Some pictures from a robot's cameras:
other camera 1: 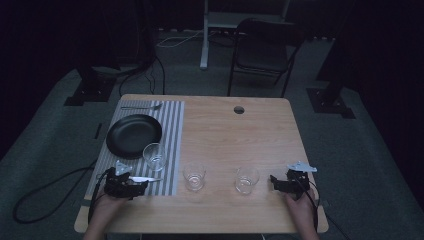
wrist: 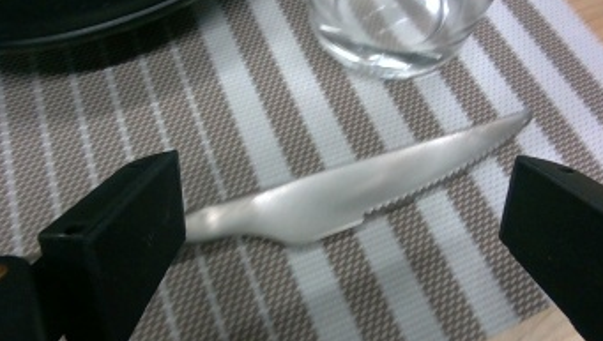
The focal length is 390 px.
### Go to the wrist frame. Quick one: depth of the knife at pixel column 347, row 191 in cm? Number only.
12.4

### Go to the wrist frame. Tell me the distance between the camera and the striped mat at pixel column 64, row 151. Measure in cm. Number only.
13.3

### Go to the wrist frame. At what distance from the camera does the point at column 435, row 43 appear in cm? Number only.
15.2

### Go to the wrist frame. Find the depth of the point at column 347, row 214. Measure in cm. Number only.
12.1

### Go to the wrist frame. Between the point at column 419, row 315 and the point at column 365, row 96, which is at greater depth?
point at column 365, row 96

